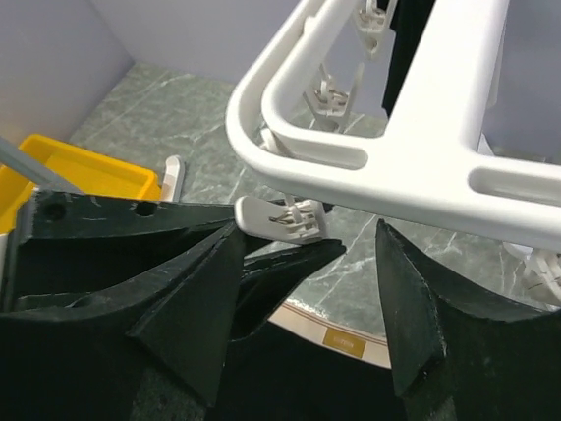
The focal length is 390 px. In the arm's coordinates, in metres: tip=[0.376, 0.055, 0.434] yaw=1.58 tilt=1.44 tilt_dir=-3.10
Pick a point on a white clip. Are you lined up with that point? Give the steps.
White clip: at (293, 223)
Where the gripper would land if lowered vertically: (307, 230)
Gap right in the image: about -0.008 m
Gap up in the image: about 0.006 m
Image right, in the arm's axes = (cos(yaw), sin(yaw)) = (cos(1.58), sin(1.58)) = (-0.009, 1.000)
Image up, in the arm's axes = (-sin(yaw), cos(yaw)) = (-1.000, -0.009)
Move = gap right * image right + gap up * image up = -0.008 * (-0.009, 1.000) + 0.006 * (-1.000, -0.009) = (-0.006, -0.008) m
Target = tip + move = (0.376, 0.055) + (-0.006, -0.008) = (0.370, 0.047) m
Length of the move = sqrt((-0.006)^2 + (-0.008)^2) = 0.010 m
Lined up (within 0.02 m)? 0.010 < 0.02, so yes
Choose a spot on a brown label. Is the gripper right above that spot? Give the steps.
Brown label: at (337, 339)
Where the gripper would land if lowered vertically: (307, 230)
Gap right in the image: about -0.069 m (measured parallel to the ground, though from here the point appears right of the landing spot)
Gap up in the image: about 0.034 m (measured parallel to the ground, though from here the point appears below the landing spot)
Image right, in the arm's axes = (cos(yaw), sin(yaw)) = (cos(1.58), sin(1.58)) = (-0.009, 1.000)
Image up, in the arm's axes = (-sin(yaw), cos(yaw)) = (-1.000, -0.009)
Move = gap right * image right + gap up * image up = -0.069 * (-0.009, 1.000) + 0.034 * (-1.000, -0.009) = (-0.033, -0.069) m
Target = tip + move = (0.376, 0.055) + (-0.033, -0.069) = (0.343, -0.014) m
Length of the move = sqrt((-0.033)^2 + (-0.069)^2) = 0.076 m
Lined up (within 0.02 m)? 0.076 >= 0.02, so no
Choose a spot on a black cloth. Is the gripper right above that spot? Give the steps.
Black cloth: at (411, 20)
Where the gripper would land if lowered vertically: (307, 230)
Gap right in the image: about 0.062 m
Gap up in the image: about 0.219 m
Image right, in the arm's axes = (cos(yaw), sin(yaw)) = (cos(1.58), sin(1.58)) = (-0.009, 1.000)
Image up, in the arm's axes = (-sin(yaw), cos(yaw)) = (-1.000, -0.009)
Move = gap right * image right + gap up * image up = 0.062 * (-0.009, 1.000) + 0.219 * (-1.000, -0.009) = (-0.220, 0.060) m
Target = tip + move = (0.376, 0.055) + (-0.220, 0.060) = (0.156, 0.115) m
Length of the move = sqrt((-0.220)^2 + 0.060^2) = 0.228 m
Lined up (within 0.02 m)? 0.228 >= 0.02, so no
